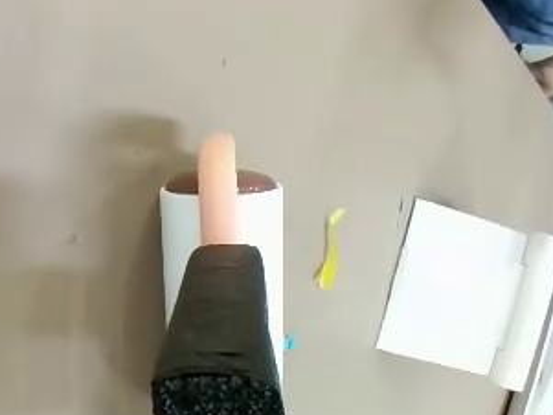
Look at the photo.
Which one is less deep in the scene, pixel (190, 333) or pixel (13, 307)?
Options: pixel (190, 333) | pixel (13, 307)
pixel (190, 333)
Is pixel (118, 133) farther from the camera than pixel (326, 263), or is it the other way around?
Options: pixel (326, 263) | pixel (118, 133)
pixel (326, 263)
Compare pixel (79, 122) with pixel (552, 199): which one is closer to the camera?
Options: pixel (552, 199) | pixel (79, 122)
pixel (79, 122)
